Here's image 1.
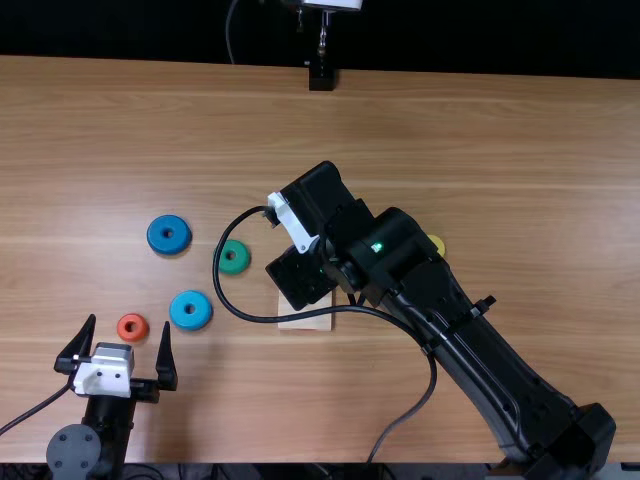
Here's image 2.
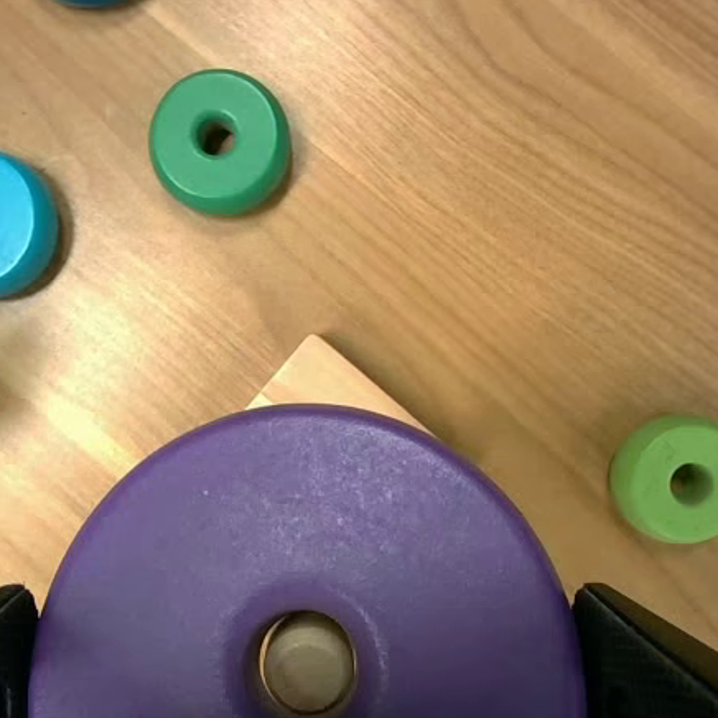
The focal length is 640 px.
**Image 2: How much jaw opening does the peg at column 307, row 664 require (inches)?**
0.5 inches

